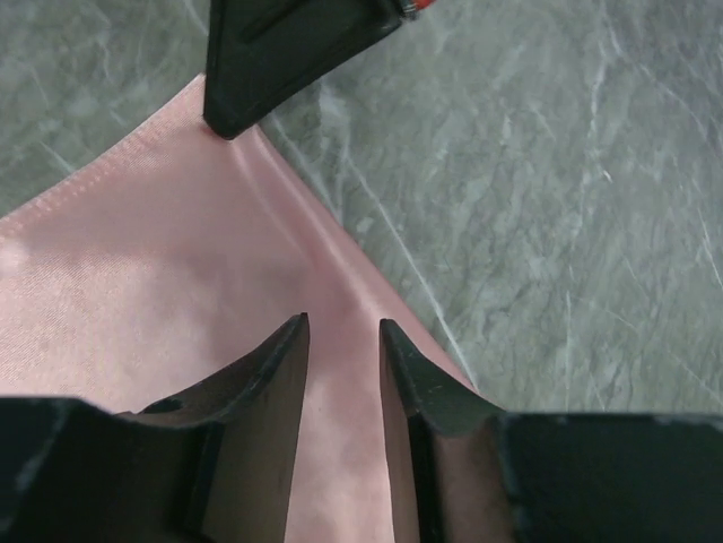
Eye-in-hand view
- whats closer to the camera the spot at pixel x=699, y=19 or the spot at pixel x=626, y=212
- the spot at pixel x=626, y=212
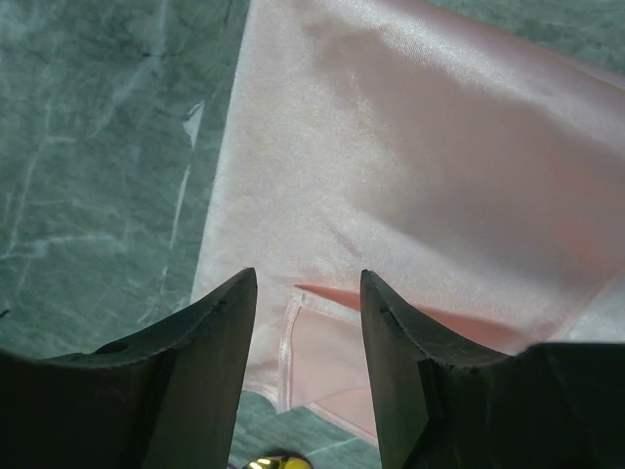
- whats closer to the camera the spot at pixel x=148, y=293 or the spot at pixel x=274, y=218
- the spot at pixel x=274, y=218
